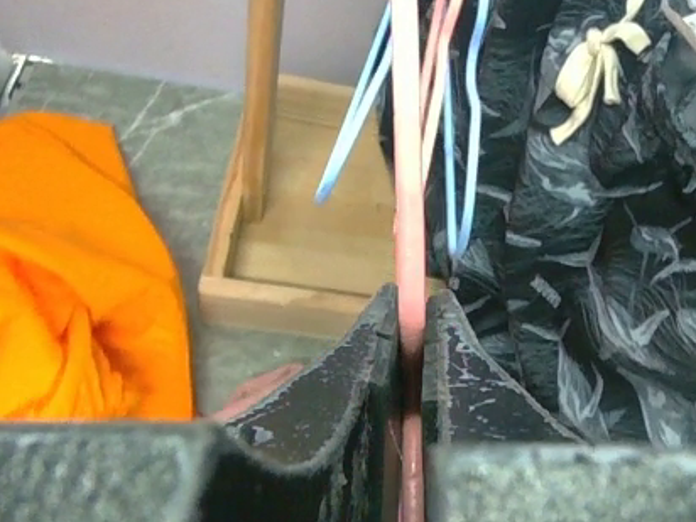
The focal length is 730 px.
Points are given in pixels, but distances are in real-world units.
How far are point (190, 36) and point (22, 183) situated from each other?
215 mm

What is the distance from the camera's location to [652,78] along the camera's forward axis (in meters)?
0.36

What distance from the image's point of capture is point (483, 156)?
0.52 m

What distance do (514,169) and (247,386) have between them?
24.8cm

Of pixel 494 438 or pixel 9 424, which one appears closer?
pixel 9 424

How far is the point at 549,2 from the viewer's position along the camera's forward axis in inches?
17.30

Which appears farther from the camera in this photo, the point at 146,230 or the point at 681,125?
the point at 146,230

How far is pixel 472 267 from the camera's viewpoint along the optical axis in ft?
1.82

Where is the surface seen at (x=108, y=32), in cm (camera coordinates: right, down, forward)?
(-22.3, -21.6, 71.0)

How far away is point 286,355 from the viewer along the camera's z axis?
0.61 meters

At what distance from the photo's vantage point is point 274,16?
0.43 metres

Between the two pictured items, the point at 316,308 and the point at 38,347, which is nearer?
the point at 38,347

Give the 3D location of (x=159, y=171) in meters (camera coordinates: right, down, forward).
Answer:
(-0.167, -0.082, 0.685)

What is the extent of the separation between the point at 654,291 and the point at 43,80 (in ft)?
1.95

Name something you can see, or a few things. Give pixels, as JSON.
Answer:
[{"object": "light-blue hangers", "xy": [473, 56]}, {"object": "thin pink hanger", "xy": [406, 141]}]

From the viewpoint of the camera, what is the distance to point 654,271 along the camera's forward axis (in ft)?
1.34

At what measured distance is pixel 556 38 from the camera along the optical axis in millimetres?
439

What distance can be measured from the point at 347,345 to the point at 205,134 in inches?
24.95
